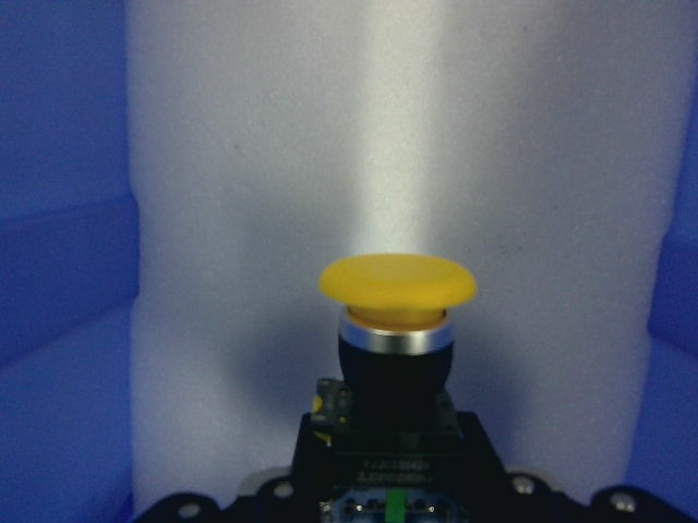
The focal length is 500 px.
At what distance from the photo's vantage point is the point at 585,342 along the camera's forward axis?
7.19 inches

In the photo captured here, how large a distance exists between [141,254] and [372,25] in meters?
0.11

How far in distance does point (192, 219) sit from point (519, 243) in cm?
11.5

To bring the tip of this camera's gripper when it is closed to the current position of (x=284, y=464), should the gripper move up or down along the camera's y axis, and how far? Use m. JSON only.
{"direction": "down", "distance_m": 0.020}

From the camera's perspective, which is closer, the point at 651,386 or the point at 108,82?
the point at 108,82

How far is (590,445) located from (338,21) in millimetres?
178

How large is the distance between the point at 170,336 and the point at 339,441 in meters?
0.09

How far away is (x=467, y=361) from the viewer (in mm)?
185

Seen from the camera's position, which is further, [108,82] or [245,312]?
[245,312]

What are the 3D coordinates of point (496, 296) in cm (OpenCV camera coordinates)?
(5.0, 1.4, 18.0)

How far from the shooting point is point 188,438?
192mm

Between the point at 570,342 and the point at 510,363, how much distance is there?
2.3cm

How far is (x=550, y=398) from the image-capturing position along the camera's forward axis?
187 mm

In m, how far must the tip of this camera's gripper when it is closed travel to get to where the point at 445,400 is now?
0.03

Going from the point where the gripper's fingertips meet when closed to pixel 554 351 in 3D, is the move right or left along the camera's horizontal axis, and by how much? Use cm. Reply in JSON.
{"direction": "right", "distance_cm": 6.2}

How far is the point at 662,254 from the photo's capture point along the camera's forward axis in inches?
6.87

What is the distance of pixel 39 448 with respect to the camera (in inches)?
5.54

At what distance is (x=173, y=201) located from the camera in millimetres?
176

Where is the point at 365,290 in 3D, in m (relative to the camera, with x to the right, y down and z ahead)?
(0.003, 0.009, 0.134)

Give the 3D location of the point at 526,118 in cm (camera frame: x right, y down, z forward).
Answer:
(5.7, -4.7, 16.9)

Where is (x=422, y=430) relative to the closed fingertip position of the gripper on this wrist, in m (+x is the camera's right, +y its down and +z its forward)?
(0.006, -0.016, -0.032)

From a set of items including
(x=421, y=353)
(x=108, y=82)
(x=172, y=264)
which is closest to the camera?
(x=421, y=353)

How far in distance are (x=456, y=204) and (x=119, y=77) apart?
0.390ft

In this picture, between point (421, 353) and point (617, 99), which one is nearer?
point (421, 353)

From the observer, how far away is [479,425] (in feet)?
0.48

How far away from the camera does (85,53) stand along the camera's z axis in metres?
0.15

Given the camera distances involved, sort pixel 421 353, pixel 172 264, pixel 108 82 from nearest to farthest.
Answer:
pixel 421 353 → pixel 108 82 → pixel 172 264
